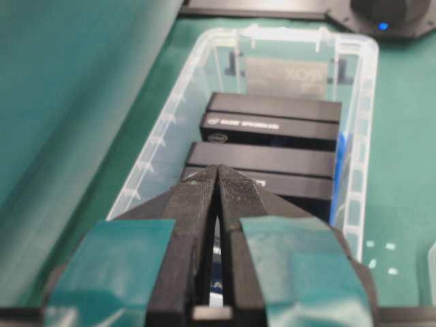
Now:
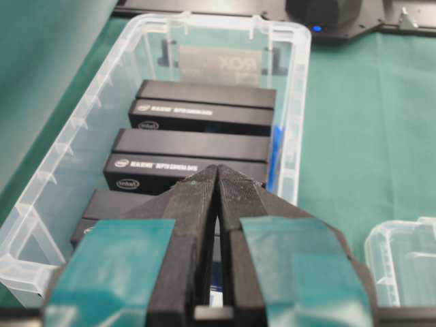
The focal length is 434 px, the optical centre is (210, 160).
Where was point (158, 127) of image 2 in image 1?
[227, 140]
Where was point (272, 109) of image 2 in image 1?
[337, 122]
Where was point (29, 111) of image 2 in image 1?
[106, 117]
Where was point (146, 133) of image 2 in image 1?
[216, 146]
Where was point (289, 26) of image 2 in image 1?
[356, 38]
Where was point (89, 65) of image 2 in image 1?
[158, 69]
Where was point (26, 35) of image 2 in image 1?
[102, 47]
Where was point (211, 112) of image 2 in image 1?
[277, 126]
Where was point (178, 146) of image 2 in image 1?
[247, 160]
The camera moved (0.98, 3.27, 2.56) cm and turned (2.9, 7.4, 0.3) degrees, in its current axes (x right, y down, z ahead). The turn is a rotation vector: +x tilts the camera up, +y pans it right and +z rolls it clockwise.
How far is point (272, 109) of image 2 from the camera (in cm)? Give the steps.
Match in image 1: (337, 122)
Lens distortion: small
Corrected for the turn = (337, 122) rotated by (-2.9, -7.4, -0.3) degrees = (278, 144)
Shift in y = 144 - 109 = 35 px
Pixels from centre = 144 - 160 = -16 px
Depth = (focal length × move down - pixels from centre × move ahead) / shift = (434 × 3.27 - (-16) × 2.56) / 35 = (1419.18 - (-40.96)) / 35 = 1460.14 / 35 = 41.7 cm
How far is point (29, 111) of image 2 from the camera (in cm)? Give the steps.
Match in image 1: (106, 117)
Lens distortion: small
Corrected for the turn = (106, 117) rotated by (-2.9, -7.4, -0.3) degrees = (45, 139)
Shift in y = 139 - 111 = 28 px
Pixels from centre = 139 - 160 = -21 px
Depth = (focal length × move down - pixels from centre × move ahead) / shift = (434 × 3.27 - (-21) × 2.56) / 28 = (1419.18 - (-53.76)) / 28 = 1472.94 / 28 = 52.6 cm
